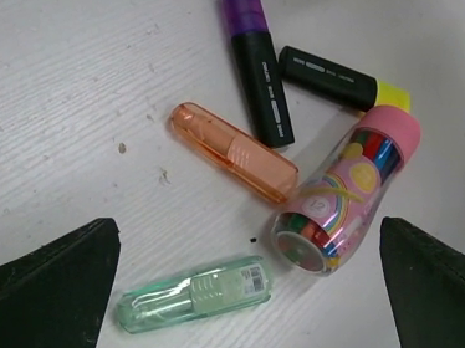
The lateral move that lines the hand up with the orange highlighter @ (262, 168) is 5 millimeters right.
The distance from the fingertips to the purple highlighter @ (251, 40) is 183 millimeters.
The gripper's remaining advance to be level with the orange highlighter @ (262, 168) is 103 millimeters.
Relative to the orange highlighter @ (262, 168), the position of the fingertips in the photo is lower.
